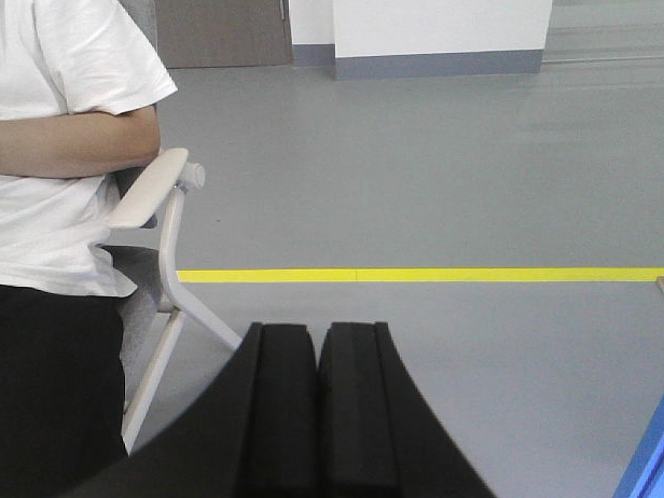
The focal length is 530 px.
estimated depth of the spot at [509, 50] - 2.6 m
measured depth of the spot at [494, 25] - 2.5 m
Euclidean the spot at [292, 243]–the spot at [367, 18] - 1.4 m
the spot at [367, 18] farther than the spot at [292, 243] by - 0.9 m
